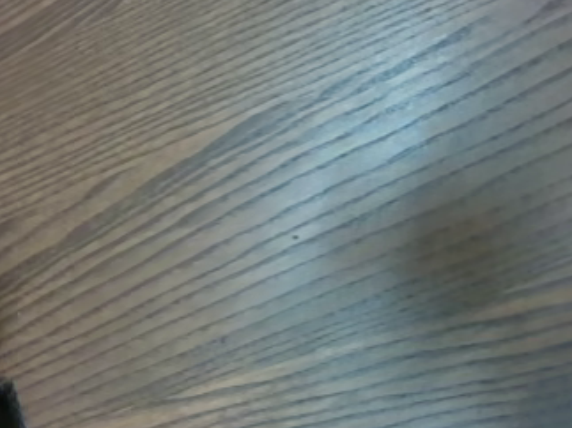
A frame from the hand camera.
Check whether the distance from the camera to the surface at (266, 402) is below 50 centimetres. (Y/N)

Y

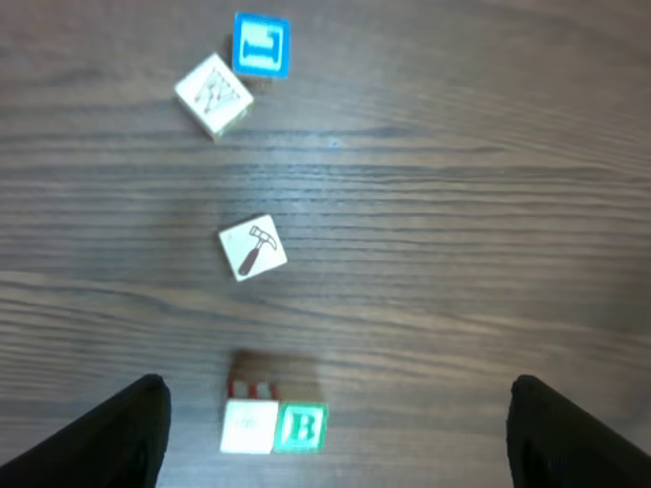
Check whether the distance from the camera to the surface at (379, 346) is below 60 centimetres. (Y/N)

Y

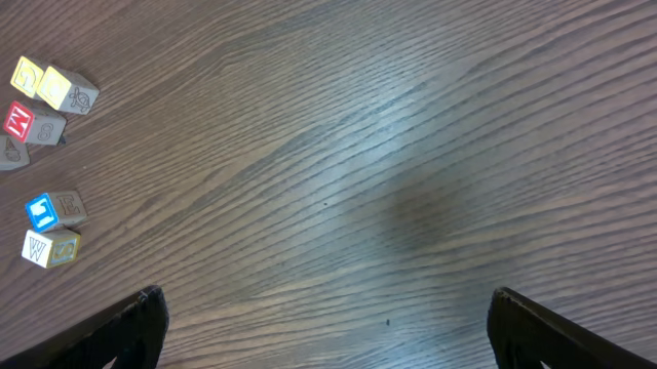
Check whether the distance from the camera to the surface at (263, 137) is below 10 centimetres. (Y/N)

N

